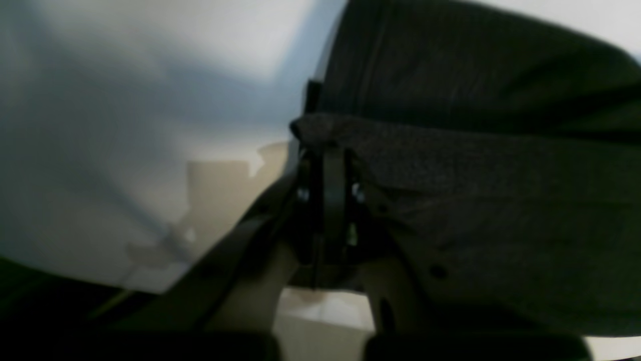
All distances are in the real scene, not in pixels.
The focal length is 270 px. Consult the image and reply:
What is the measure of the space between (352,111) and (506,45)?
96mm

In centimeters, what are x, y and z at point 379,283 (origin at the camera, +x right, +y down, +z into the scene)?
(1.6, 2.9, 8.0)

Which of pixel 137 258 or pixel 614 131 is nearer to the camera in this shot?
pixel 614 131

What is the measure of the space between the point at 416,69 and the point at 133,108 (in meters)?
0.192

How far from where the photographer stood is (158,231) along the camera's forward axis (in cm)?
21.4

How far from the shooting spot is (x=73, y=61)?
0.191 meters

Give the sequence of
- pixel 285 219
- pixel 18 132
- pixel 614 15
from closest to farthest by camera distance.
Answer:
1. pixel 285 219
2. pixel 614 15
3. pixel 18 132

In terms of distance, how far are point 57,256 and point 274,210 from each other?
10.57 inches

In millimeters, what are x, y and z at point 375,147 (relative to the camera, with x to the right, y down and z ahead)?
(29, -21, 163)

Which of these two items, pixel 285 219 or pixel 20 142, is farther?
pixel 20 142

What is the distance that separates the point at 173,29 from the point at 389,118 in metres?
0.150

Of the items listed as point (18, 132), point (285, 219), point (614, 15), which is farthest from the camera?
point (18, 132)

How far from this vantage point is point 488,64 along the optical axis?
15.7 cm

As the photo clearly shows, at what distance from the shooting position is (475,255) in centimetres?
18.2

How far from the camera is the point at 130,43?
182mm

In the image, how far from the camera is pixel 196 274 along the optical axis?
62 mm

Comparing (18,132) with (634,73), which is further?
(18,132)

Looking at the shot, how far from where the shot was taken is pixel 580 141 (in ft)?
0.537

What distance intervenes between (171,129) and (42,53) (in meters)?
0.111

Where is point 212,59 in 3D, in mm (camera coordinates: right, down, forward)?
(-74, -80, 176)

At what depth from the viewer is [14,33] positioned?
0.624ft

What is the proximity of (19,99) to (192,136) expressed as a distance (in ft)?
0.470

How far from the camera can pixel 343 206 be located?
0.096 m
